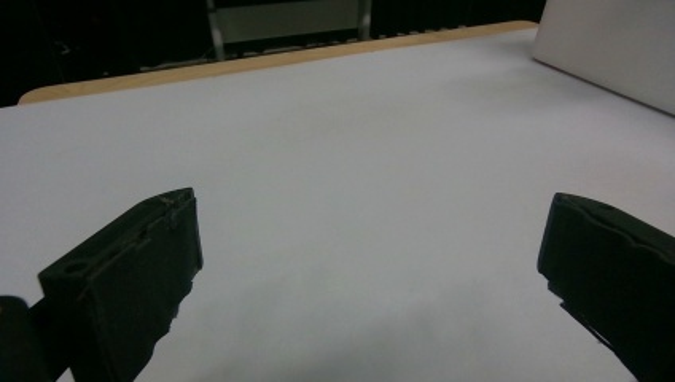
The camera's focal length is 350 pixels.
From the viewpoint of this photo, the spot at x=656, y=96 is 330mm away.
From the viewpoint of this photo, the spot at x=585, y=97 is 356mm away.
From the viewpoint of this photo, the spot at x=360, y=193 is 234mm away.
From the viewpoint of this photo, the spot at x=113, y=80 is 411mm away.
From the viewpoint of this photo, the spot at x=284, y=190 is 236mm away.
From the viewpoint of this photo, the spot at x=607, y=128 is 308mm away.
